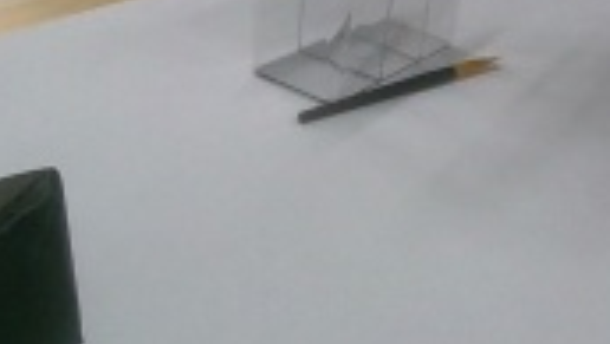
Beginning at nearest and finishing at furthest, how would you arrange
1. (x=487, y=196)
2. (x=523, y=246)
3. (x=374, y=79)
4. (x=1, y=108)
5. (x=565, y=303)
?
1. (x=565, y=303)
2. (x=523, y=246)
3. (x=487, y=196)
4. (x=1, y=108)
5. (x=374, y=79)

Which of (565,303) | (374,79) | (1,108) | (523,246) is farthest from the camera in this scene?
(374,79)

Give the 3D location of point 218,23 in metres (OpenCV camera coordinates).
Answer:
(-0.053, -0.093, 0.480)

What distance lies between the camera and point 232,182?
0.334m

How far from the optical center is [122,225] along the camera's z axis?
304mm

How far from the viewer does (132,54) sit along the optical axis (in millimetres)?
432

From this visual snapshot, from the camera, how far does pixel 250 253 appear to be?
29.5 centimetres

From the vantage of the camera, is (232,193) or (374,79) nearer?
(232,193)

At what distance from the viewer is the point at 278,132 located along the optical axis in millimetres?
372

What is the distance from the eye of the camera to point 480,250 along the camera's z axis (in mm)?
305

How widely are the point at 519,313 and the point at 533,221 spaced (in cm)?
6.2

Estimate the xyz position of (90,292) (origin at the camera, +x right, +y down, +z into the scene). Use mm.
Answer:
(-73, 41, 272)

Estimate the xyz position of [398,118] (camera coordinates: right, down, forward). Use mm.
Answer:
(49, -28, 394)

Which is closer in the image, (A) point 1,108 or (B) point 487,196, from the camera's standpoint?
(B) point 487,196

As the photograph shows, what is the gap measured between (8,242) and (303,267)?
21.7 cm

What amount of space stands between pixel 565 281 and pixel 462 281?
0.041 m

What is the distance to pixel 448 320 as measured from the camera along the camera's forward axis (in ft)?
0.886

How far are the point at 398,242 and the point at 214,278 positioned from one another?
0.074 meters

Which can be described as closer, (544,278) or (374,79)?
(544,278)

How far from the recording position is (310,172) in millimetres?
346

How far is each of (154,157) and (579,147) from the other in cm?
20.8

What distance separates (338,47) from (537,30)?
0.198m

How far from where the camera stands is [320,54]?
38.9 cm
